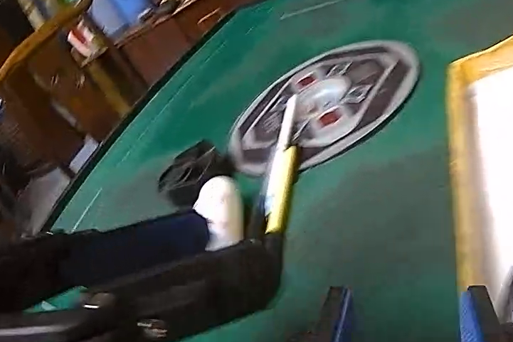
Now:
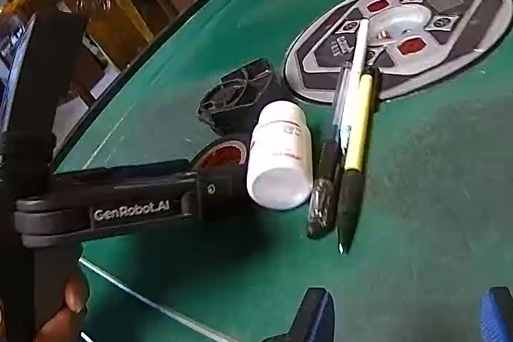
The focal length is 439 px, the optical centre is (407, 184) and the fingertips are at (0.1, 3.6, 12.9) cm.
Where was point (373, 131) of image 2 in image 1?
[294, 197]
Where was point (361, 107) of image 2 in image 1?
[284, 177]
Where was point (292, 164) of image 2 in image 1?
[223, 230]
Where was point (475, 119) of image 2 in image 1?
[376, 179]
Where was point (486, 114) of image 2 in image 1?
[385, 173]
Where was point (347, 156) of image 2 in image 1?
[270, 221]
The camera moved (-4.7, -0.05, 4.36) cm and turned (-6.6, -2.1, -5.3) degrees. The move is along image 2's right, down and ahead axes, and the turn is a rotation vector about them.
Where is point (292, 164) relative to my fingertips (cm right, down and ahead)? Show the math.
Match in image 1: (223, 230)
Lens distortion: too large to triangulate
Estimated depth ~ 21.4 cm
Right of the camera = (x - centre x) * depth / focal length = (292 - 407) * 21.4 / 439 = -5.6 cm
Down from the camera = (y - centre y) * depth / focal length = (164 - 184) * 21.4 / 439 = -1.0 cm
From the fingertips = (right, down, depth) - fingertips = (-5.6, -1.0, 21.4) - (0.1, 3.6, 12.9) = (-5.7, -4.6, 8.5) cm
Would closing now pinch that exact spot? no
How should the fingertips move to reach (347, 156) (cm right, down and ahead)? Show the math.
Match in image 1: (270, 221)
Lens distortion: too large to triangulate
Estimated depth ~ 23.6 cm
Right of the camera = (x - centre x) * depth / focal length = (347 - 407) * 23.6 / 439 = -3.2 cm
Down from the camera = (y - centre y) * depth / focal length = (156 - 184) * 23.6 / 439 = -1.5 cm
From the fingertips = (right, down, depth) - fingertips = (-3.2, -1.5, 23.6) - (0.1, 3.6, 12.9) = (-3.3, -5.1, 10.7) cm
Would closing now pinch that exact spot? no
